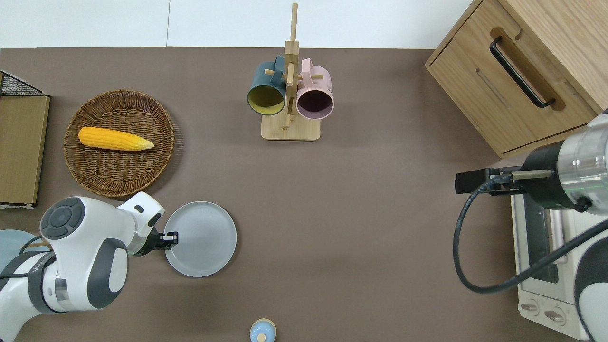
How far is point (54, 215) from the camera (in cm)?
49.6
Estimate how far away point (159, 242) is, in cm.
72.6
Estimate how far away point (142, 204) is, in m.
0.65
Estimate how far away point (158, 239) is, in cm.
71.1
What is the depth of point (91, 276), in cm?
49.7
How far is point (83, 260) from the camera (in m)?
0.50
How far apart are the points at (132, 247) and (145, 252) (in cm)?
7.1
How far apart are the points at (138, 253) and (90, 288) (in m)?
0.18
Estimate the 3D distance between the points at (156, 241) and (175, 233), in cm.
4.8
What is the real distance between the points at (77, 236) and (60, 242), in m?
0.02
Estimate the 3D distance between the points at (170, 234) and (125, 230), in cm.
17.0
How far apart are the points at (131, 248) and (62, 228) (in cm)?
15.2
